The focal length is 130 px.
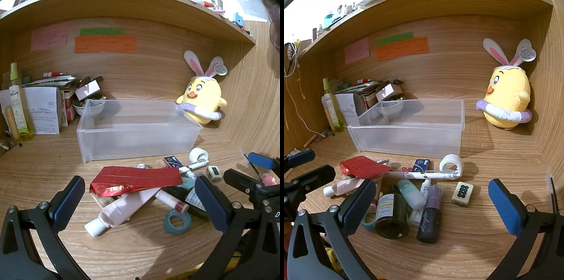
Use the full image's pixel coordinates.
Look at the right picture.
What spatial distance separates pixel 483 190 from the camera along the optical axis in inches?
7.37

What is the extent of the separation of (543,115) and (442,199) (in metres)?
0.298

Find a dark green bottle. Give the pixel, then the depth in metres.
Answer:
[391,213], 0.127 metres

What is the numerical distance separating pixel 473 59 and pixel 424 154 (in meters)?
0.336

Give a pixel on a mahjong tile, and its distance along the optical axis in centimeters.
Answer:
(462,194), 17.4 centimeters

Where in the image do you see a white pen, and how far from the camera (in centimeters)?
(426, 176), 20.7 centimeters

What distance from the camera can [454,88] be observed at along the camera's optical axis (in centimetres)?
42.6

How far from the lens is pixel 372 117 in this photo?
36.2cm

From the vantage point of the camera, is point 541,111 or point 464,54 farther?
point 464,54

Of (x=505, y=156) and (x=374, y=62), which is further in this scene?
(x=374, y=62)

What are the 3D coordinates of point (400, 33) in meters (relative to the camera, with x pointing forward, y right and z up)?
(0.352, -0.090, 0.375)

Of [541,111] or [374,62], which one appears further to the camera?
[374,62]

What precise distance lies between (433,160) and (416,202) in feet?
0.380

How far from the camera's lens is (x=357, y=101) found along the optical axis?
0.393 m

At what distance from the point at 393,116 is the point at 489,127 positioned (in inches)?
11.60

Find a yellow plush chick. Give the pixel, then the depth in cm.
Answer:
(507, 101), 25.5 cm

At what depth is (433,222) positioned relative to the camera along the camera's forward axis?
0.449 feet

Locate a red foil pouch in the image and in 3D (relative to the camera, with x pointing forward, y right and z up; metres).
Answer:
(363, 167), at (0.205, -0.102, -0.045)

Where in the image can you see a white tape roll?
(452, 164)

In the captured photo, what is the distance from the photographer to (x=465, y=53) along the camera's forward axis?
34.6cm

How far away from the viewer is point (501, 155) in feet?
0.807

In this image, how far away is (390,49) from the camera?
395 millimetres

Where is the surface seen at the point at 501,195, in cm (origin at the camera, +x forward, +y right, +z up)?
(7.7, 5.5, -3.9)
